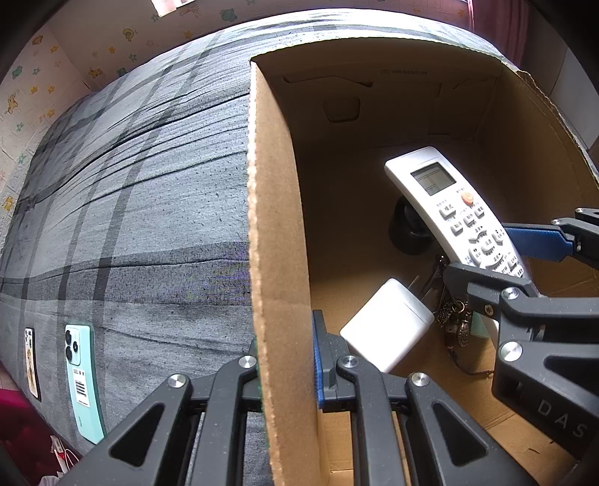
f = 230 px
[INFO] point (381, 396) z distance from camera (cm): 6.2
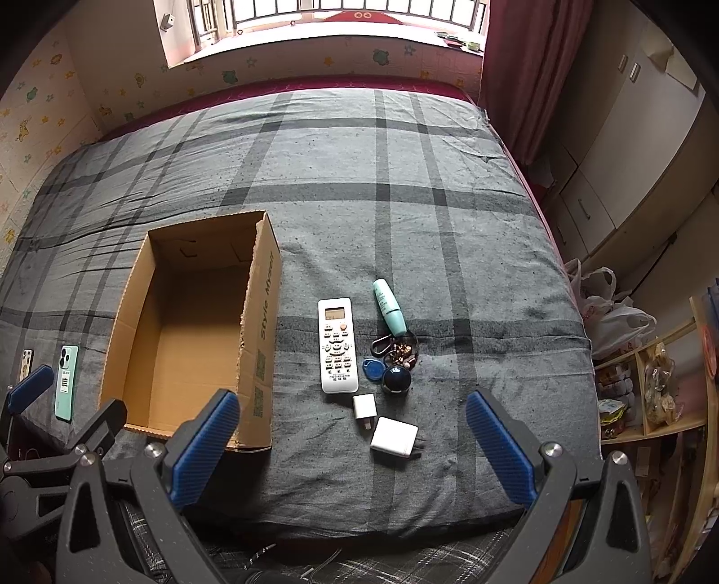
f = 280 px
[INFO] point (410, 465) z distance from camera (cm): 31.4
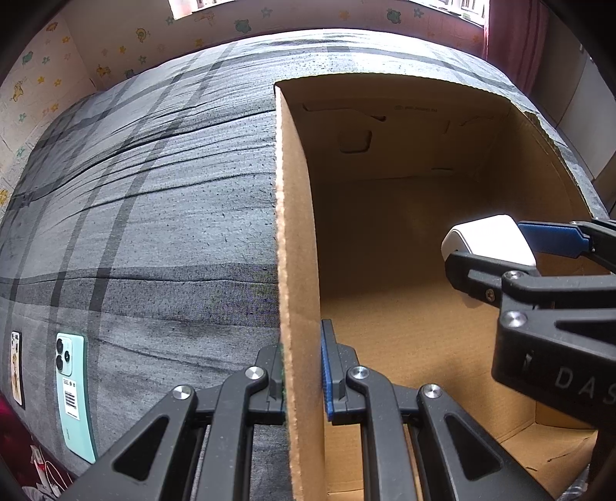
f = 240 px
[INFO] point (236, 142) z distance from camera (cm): 27.4
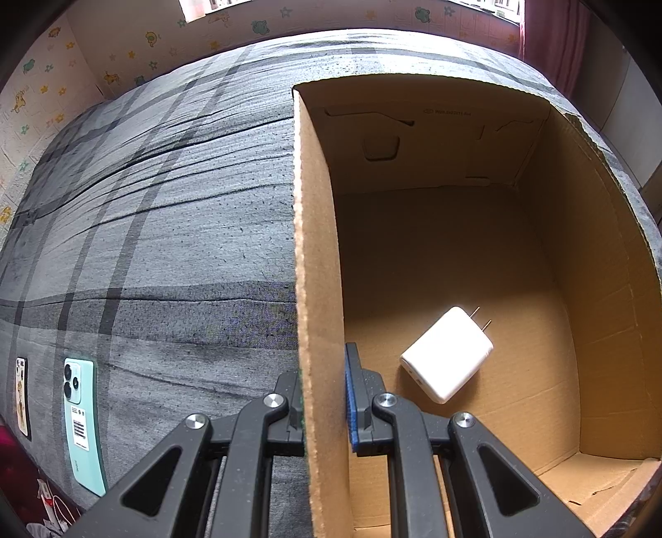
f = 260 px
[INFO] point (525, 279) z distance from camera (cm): 17.3
